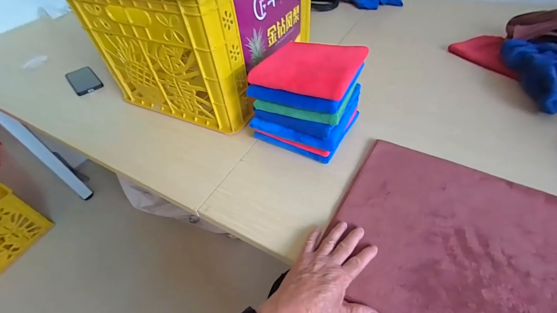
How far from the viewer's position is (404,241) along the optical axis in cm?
39.5

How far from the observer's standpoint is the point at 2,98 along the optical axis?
1.40 m

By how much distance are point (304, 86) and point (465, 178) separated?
0.33 meters

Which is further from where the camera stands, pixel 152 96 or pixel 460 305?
pixel 152 96

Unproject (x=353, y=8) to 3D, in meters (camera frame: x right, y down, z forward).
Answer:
(0.326, -0.640, 1.156)

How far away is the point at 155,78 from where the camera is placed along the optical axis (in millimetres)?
606

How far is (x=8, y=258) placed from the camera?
1.33 metres

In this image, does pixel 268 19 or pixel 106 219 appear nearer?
pixel 268 19

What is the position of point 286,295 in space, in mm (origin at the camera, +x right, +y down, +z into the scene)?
(10, 174, 333)

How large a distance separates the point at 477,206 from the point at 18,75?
2.04 meters

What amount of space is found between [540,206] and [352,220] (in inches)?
11.65

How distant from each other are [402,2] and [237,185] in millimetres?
1134

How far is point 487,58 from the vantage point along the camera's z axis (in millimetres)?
743

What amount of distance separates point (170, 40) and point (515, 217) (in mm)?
657

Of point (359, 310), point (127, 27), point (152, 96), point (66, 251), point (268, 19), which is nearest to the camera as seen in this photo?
point (359, 310)

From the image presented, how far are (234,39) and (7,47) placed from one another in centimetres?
156.9

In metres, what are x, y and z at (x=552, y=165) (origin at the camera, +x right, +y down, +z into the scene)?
(0.490, 0.015, 0.477)

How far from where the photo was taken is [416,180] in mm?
474

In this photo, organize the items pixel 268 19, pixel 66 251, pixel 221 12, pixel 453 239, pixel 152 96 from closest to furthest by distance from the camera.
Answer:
pixel 453 239 < pixel 221 12 < pixel 268 19 < pixel 152 96 < pixel 66 251

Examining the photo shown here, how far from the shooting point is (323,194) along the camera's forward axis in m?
0.47

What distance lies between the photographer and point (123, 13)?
50.7 centimetres

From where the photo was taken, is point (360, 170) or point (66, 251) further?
point (66, 251)

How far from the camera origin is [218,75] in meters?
0.51
